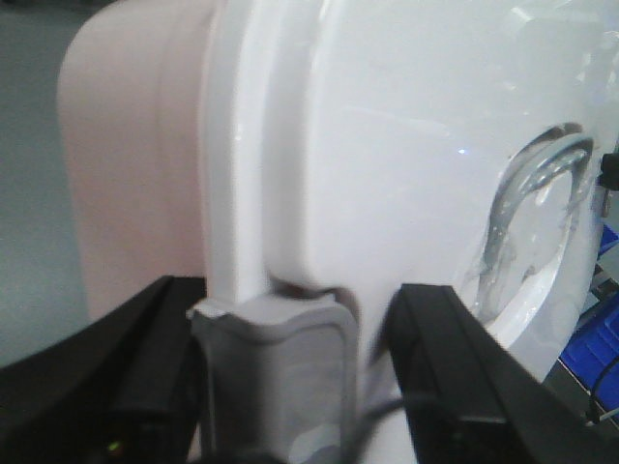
estimated depth of the grey latch @ (276, 378): 8.7 centimetres
3D dist the surface at (545, 141) to the grey latch @ (276, 378): 14.0 centimetres
the surface at (264, 21) distance from viewpoint: 8.2 centimetres
depth of the surface at (512, 82): 13.8 centimetres
the surface at (504, 192) depth: 16.2 centimetres
lens-to-surface at (545, 141) distance: 17.4 centimetres
the surface at (254, 211) distance from viewpoint: 9.0 centimetres
the surface at (446, 370) camera distance: 8.2 centimetres
